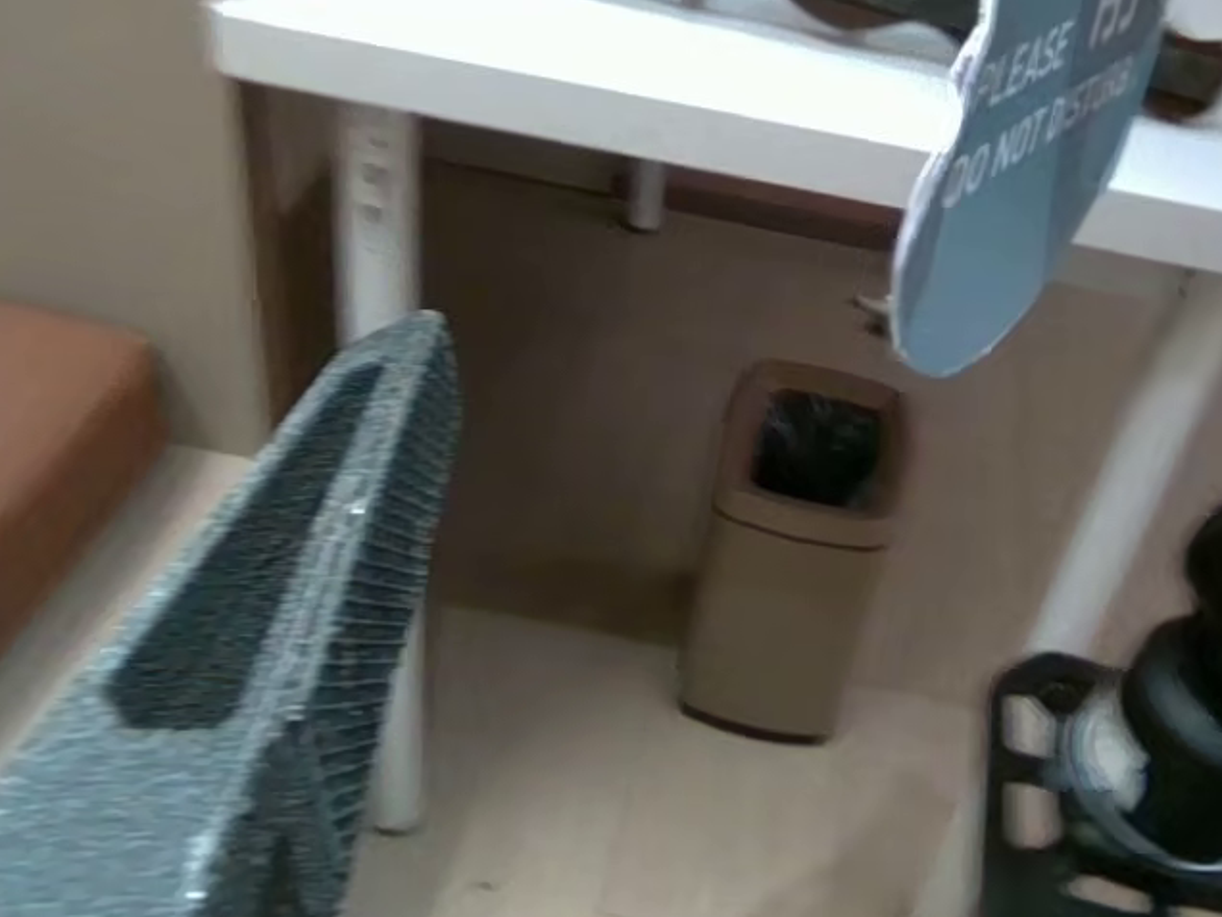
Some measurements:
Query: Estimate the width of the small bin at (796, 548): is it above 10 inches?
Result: no
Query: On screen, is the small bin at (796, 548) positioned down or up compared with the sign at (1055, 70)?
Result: down
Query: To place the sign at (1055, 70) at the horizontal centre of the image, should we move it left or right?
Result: left
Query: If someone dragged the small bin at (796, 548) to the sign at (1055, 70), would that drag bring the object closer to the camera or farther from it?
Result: closer
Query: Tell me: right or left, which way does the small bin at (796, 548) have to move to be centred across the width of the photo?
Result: left
